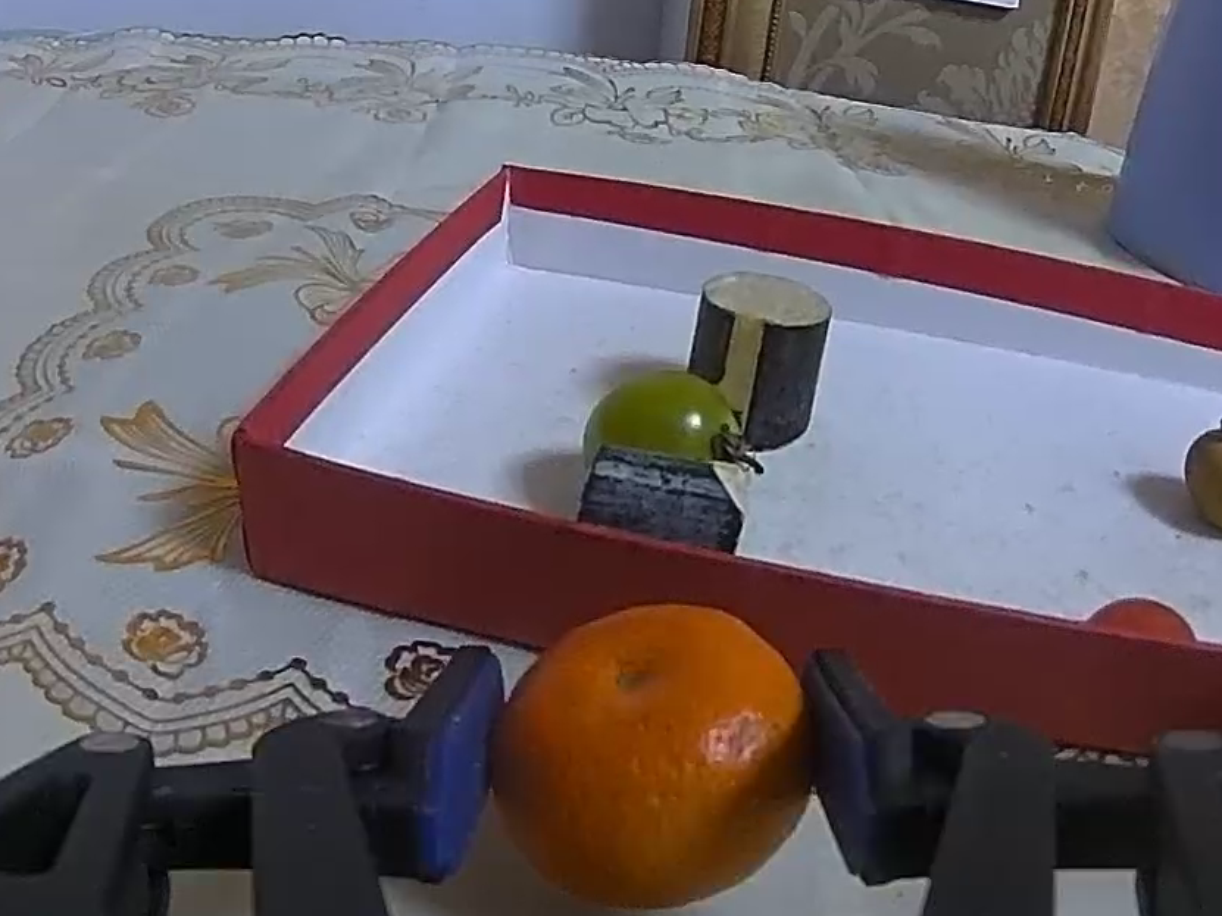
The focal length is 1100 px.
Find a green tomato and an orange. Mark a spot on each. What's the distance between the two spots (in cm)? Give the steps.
Green tomato: at (668, 412), depth ≈ 22.8 cm
Orange: at (652, 750), depth ≈ 12.4 cm
Difference across the image ≈ 3.9 cm
Depth difference = 22.8 − 12.4 = 10.4 cm
Straight-line distance = √(difference across the image² + depth difference²) = √(3.9² + 10.4²) = 11.1 cm
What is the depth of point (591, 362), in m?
0.313
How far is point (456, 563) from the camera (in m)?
0.197
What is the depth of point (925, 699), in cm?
19.2
